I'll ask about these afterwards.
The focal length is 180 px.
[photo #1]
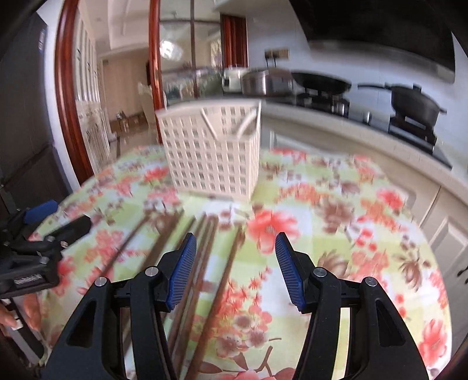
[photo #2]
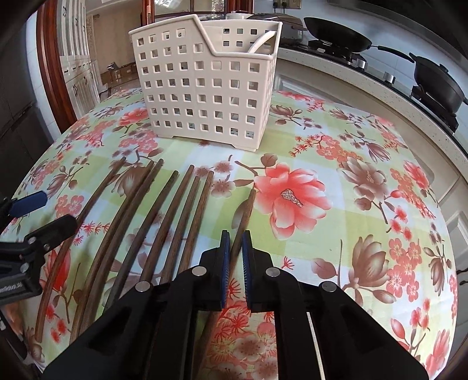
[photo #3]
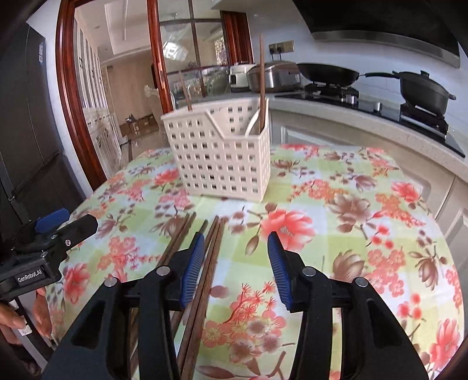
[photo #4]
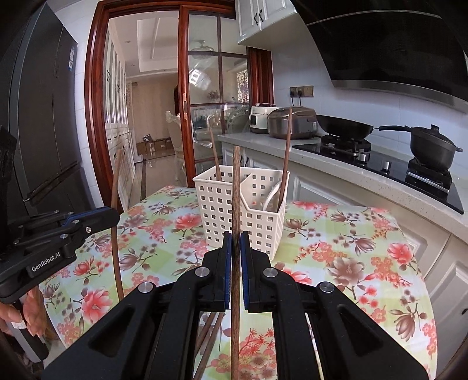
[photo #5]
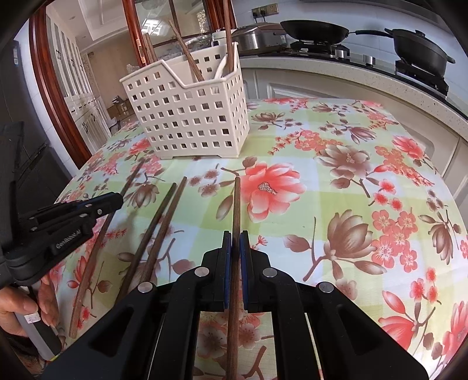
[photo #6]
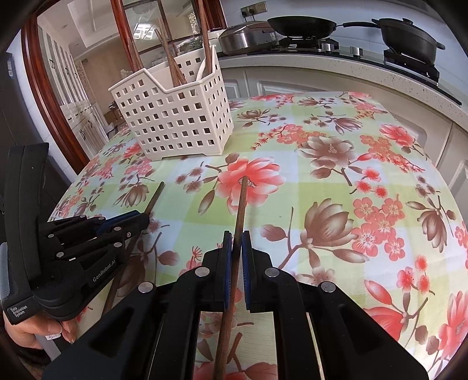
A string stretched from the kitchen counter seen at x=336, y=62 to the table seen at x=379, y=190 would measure 14.7 inches.
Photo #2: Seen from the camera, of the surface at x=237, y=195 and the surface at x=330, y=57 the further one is the surface at x=330, y=57.
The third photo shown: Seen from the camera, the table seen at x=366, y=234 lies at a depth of 7.7 inches.
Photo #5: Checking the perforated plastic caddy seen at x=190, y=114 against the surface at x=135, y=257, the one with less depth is the surface at x=135, y=257.
